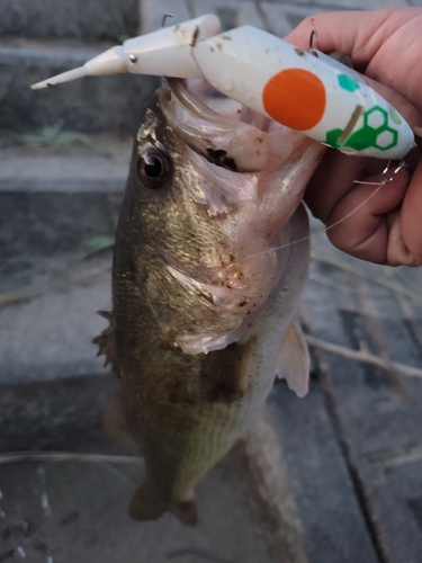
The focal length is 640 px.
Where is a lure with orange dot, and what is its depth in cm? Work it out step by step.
Location: (266, 82)
Edge pixels: (33, 86), (411, 130)
Size in pixels = √((411 − 33)² + (130 − 86)²) = 381 px
Physical size ≈ 15.8 cm
Distance from the camera = focal length × physical size ÷ size in pixels = 640 × 15.8 ÷ 381 = 26.5 cm
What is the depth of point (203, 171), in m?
0.32
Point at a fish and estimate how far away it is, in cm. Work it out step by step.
Location: (203, 285)
Edge pixels: (176, 515), (230, 99)
Size in pixels = √((230 − 176)² + (515 − 99)²) = 419 px
Physical size ≈ 24.1 cm
Distance from the camera = focal length × physical size ÷ size in pixels = 640 × 24.1 ÷ 419 = 36.8 cm
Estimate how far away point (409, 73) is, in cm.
33.9
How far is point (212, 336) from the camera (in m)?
0.37
